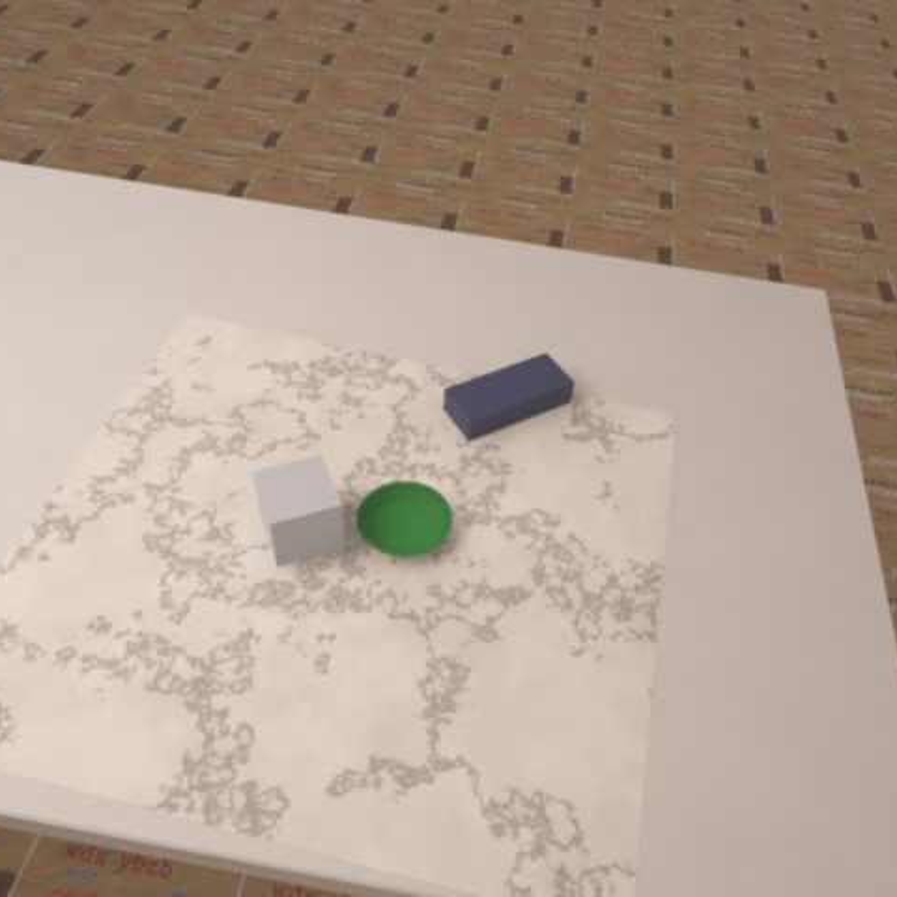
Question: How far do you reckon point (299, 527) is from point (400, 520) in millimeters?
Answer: Roughly 89 millimetres

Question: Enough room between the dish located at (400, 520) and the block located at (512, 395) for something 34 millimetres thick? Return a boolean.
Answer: True

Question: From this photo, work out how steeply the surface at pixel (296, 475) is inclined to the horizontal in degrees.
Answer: Roughly 0°

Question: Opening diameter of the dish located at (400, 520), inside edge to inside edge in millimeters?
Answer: Roughly 67 millimetres

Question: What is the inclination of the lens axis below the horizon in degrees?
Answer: Roughly 47°

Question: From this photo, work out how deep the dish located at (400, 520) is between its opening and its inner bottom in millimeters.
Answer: Roughly 10 millimetres

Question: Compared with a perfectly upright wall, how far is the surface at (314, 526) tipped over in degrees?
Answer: Roughly 0°

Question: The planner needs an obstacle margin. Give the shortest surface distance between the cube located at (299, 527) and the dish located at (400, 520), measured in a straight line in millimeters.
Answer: Roughly 12 millimetres

